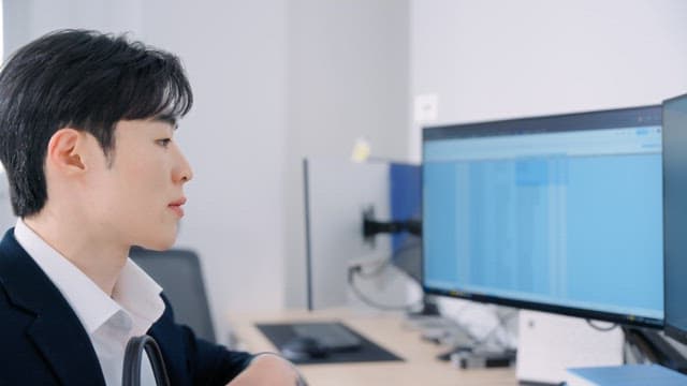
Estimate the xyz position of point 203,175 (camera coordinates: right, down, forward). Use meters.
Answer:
(-0.47, -0.06, 2.54)

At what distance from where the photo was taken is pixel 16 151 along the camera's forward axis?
954 millimetres

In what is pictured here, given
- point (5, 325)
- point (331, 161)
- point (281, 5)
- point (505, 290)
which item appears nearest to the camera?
point (5, 325)

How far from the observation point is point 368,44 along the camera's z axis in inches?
116

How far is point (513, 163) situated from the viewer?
59.9 inches

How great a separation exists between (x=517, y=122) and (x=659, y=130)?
1.03 feet

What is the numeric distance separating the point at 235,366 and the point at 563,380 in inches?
25.4

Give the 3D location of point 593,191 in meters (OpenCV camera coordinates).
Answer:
(0.45, 0.00, 1.36)

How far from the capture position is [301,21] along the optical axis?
2.86 m

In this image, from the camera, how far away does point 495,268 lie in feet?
5.15

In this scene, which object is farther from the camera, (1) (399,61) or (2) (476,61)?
(1) (399,61)

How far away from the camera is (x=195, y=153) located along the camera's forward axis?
2.52 meters

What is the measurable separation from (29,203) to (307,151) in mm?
1921

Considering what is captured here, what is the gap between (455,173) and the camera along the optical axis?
5.48ft

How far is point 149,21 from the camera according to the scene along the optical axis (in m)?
2.48

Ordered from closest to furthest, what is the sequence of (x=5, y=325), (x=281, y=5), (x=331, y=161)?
(x=5, y=325)
(x=331, y=161)
(x=281, y=5)

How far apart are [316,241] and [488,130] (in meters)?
0.75

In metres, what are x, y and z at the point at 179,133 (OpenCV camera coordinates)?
(-0.54, -0.20, 2.49)

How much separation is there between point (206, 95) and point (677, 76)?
1552mm

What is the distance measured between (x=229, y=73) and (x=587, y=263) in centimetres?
154

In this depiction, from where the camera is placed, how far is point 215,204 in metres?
2.56

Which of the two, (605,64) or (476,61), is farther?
(476,61)

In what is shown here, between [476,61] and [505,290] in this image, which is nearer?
[505,290]
